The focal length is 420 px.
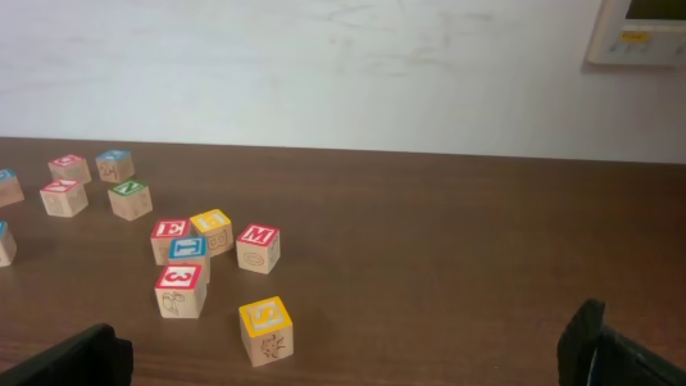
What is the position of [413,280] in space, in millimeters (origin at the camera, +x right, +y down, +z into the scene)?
(63, 79, 378)

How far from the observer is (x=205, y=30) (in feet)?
1.787

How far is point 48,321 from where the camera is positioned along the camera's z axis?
1.015ft

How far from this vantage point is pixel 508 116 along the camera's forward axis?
610 mm

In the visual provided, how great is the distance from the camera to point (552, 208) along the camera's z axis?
507mm

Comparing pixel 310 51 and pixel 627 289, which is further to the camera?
pixel 310 51

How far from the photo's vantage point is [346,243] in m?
0.422

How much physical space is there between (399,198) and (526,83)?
255 mm

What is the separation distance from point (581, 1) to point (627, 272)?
1.126 ft

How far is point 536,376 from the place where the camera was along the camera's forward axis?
294mm

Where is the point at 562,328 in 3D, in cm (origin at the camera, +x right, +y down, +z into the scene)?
(17.4, 10.8, 33.6)

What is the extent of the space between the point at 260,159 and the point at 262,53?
14.5 cm

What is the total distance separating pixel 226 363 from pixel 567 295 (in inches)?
11.52

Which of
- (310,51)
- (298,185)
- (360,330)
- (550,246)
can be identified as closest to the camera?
(360,330)

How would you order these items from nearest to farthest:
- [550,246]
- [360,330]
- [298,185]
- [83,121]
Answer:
[360,330]
[550,246]
[298,185]
[83,121]

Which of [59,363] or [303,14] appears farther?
[303,14]

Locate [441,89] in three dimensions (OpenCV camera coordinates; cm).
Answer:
(13.7, -14.5, 58.9)

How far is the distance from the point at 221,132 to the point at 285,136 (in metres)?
0.096

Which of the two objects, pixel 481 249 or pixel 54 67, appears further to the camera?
pixel 54 67

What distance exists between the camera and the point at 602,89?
59.2 cm

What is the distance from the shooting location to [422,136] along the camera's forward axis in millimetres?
624

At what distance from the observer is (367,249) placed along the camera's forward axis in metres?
0.415

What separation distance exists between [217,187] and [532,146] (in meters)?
0.460
